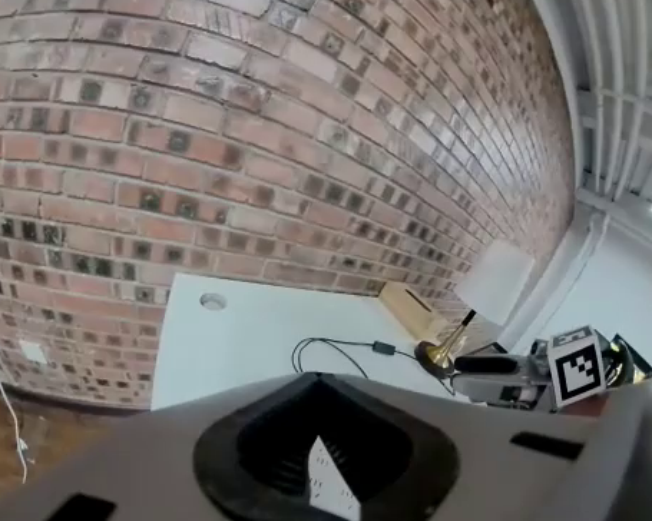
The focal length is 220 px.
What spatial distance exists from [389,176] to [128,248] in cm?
67.2

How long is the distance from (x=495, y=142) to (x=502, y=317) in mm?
710

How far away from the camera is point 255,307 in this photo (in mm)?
475

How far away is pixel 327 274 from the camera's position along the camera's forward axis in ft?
2.139

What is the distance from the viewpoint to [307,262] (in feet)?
1.969

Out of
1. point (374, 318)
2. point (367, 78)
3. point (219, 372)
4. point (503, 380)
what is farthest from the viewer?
point (374, 318)

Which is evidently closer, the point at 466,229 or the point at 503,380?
the point at 503,380

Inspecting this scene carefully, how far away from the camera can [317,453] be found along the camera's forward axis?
0.223 meters

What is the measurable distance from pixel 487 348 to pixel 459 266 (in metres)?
2.856

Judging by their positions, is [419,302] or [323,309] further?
[419,302]

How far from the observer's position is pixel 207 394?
0.249 metres

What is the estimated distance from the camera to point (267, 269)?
1.826 feet

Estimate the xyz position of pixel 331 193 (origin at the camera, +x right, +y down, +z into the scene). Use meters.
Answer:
(0.015, -0.166, 0.527)

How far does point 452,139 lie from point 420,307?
556mm

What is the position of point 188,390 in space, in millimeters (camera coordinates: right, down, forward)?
(-192, 182, 241)

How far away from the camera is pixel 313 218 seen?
0.539 m

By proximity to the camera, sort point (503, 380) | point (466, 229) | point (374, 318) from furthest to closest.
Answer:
point (466, 229) > point (374, 318) > point (503, 380)

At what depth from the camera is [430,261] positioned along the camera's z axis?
865 millimetres

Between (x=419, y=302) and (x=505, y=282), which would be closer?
(x=505, y=282)

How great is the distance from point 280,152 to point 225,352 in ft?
1.343

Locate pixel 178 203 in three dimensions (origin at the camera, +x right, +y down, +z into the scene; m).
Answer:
(-0.303, -0.120, 0.385)

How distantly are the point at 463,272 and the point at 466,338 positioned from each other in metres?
1.167

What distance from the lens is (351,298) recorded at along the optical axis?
72.1 cm
